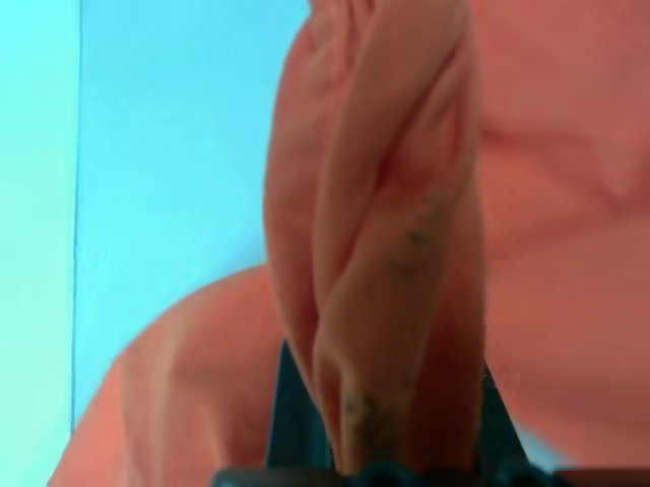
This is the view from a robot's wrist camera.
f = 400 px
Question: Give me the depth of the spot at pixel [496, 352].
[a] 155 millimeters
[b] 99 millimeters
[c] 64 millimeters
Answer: a

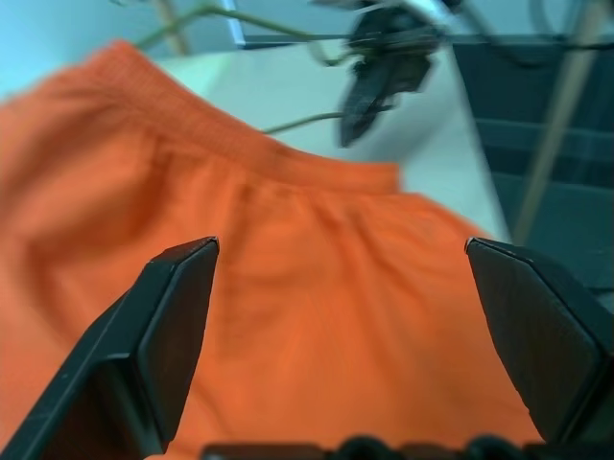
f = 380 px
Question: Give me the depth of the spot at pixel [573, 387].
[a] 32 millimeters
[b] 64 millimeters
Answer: b

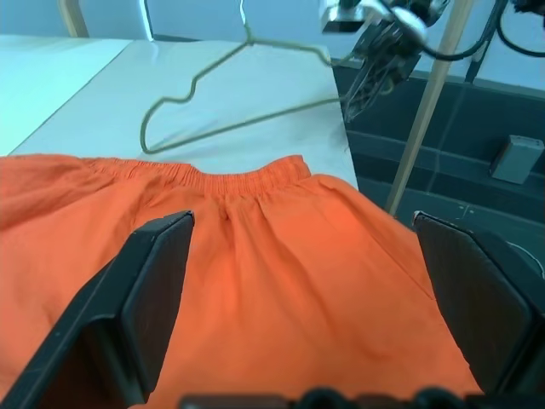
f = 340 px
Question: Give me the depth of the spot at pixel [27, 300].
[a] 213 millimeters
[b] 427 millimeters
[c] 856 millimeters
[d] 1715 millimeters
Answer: a

